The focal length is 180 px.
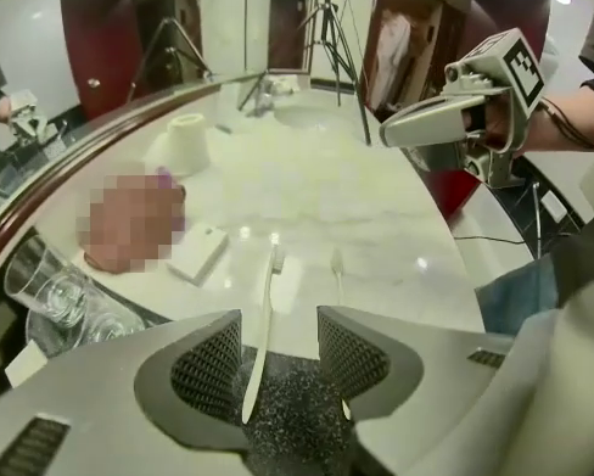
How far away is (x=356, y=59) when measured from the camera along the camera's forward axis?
36.26 inches

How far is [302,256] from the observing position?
0.24 metres

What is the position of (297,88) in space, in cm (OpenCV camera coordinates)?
(2.7, -99.5, 99.7)

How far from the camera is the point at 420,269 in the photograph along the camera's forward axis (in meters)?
0.25

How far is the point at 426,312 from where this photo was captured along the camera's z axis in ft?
0.68

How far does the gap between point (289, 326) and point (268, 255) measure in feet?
0.30

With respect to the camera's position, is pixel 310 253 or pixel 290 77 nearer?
pixel 310 253

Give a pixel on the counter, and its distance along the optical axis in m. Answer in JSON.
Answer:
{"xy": [379, 213], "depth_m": 0.309}

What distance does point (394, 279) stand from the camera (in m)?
0.23

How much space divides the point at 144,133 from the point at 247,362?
15.89 inches

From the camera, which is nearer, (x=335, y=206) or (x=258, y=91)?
(x=335, y=206)

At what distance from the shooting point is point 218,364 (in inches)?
3.22

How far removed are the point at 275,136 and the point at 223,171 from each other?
222 mm

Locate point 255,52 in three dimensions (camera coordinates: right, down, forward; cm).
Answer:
(-26.7, -131.8, 90.9)

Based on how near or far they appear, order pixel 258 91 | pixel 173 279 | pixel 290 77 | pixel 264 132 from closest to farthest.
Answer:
1. pixel 173 279
2. pixel 264 132
3. pixel 258 91
4. pixel 290 77

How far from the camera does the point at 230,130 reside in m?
0.47

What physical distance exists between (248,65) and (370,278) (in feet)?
5.14

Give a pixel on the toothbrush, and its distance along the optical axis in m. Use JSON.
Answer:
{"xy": [261, 356], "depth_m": 0.161}

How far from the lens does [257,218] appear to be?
0.889ft
